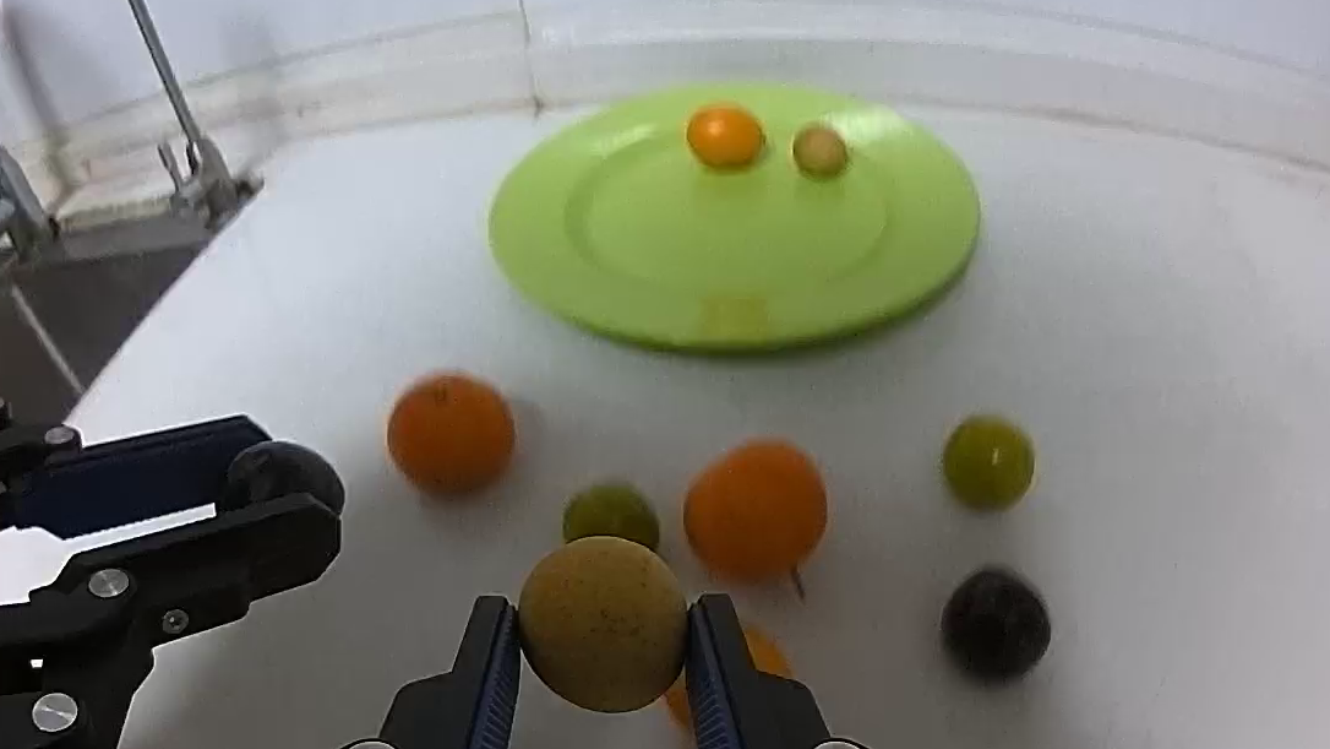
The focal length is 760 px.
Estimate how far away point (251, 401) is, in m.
0.31
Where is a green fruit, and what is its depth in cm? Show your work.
Position in the image: (606, 509)
Edges: (566, 510), (655, 517)
Apparent size = sqrt((655 - 566)^2 + (517 - 510)^2) = 89 px
True size: about 2.5 cm
Distance from the camera = focal length * true size / apparent size = 760 * 2.5 / 89 = 21.3 cm
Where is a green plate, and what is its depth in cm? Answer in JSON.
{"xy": [641, 243], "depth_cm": 32.8}
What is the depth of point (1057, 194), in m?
0.32
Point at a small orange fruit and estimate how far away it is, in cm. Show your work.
Position in the image: (451, 430)
Edges: (387, 433), (513, 433)
Apparent size = 513 - 387 = 126 px
True size: about 4.1 cm
Distance from the camera = focal length * true size / apparent size = 760 * 4.1 / 126 = 24.7 cm
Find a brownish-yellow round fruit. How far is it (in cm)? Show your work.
Position in the image: (600, 608)
Edges: (601, 536), (601, 711)
Apparent size = 711 - 536 = 175 px
True size: about 2.8 cm
Distance from the camera = focal length * true size / apparent size = 760 * 2.8 / 175 = 12.2 cm
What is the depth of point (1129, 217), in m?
0.30
